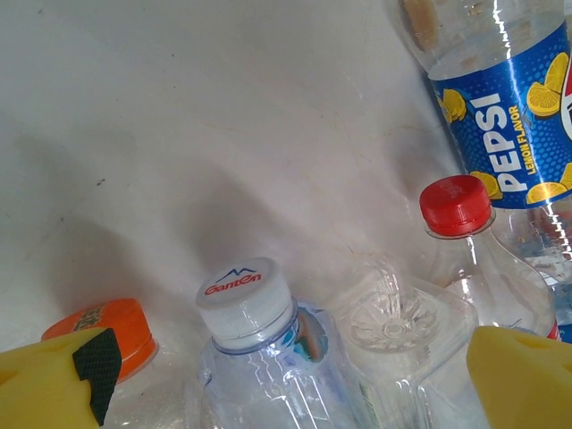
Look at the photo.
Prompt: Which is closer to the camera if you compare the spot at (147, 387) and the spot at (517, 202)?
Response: spot at (147, 387)

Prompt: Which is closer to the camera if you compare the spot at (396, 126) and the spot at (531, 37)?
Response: spot at (531, 37)

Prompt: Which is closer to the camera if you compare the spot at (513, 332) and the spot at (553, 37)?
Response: spot at (513, 332)

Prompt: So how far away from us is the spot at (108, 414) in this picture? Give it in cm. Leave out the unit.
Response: 13.2

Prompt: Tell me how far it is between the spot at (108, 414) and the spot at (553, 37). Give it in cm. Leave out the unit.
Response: 22.5

